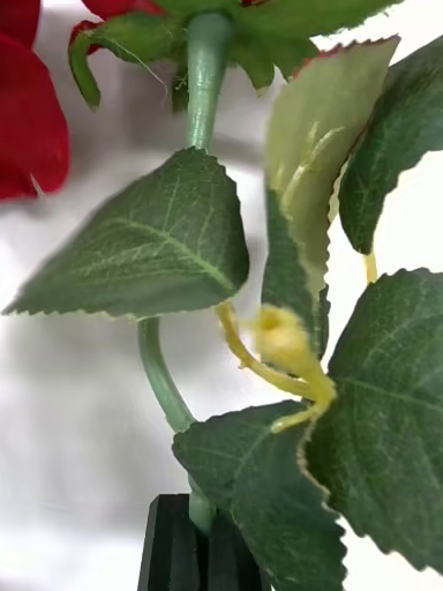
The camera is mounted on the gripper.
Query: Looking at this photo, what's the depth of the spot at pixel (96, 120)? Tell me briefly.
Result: 120 mm from the camera.
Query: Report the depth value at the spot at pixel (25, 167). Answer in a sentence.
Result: The spot at pixel (25, 167) sits about 106 mm away.
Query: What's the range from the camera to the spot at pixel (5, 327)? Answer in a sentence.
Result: I'd estimate 120 mm.
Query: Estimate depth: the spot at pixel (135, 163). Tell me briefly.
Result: 119 mm from the camera.
